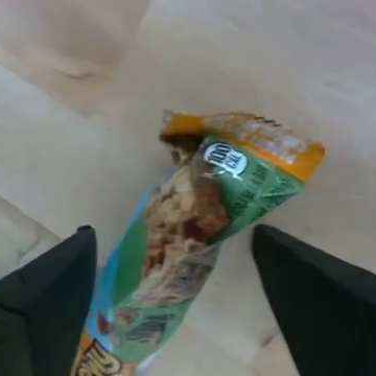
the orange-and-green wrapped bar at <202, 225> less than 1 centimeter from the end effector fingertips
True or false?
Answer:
false
